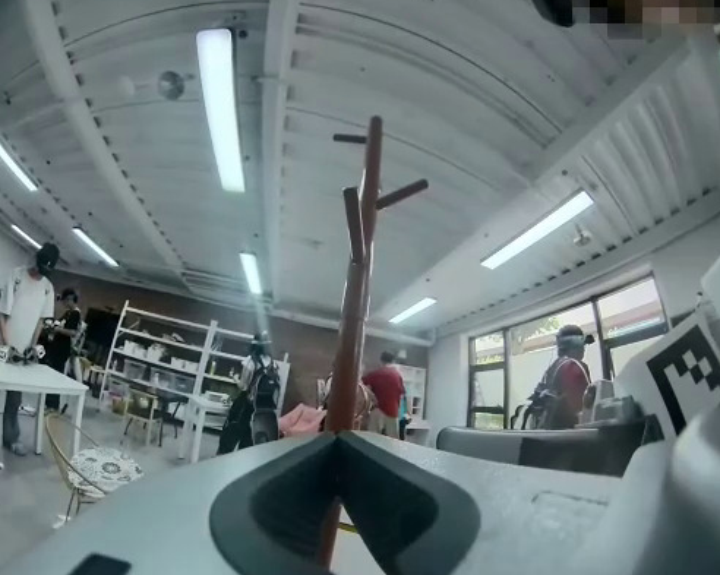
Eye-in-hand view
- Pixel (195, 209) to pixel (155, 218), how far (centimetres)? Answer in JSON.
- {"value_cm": 87.8}
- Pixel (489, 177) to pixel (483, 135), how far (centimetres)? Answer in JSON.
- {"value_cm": 40.9}
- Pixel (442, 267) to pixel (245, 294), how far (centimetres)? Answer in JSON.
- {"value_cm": 357.1}
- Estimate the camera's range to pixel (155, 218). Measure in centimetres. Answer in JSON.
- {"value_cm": 247.0}
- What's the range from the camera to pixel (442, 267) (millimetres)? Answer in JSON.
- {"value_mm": 2956}
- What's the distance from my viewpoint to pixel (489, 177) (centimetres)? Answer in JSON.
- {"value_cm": 173.6}
